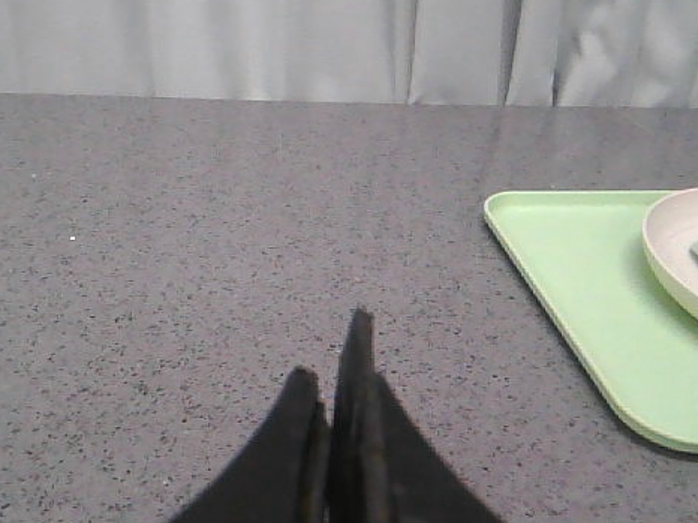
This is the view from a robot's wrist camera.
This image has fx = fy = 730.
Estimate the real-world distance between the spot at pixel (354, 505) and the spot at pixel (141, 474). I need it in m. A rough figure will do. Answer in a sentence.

The spot at pixel (141, 474) lies at a distance from the spot at pixel (354, 505) of about 0.26 m.

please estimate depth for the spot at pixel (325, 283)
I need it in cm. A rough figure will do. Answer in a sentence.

The camera sees the spot at pixel (325, 283) at a depth of 46 cm.

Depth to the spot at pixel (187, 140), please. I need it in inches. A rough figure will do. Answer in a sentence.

The range from the camera to the spot at pixel (187, 140) is 25 in.

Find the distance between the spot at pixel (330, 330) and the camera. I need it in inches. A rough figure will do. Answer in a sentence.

Measured from the camera, the spot at pixel (330, 330) is 17 in away.

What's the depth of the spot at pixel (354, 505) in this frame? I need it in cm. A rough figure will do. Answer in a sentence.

The estimated depth of the spot at pixel (354, 505) from the camera is 9 cm.

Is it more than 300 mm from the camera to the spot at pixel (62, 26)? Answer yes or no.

yes

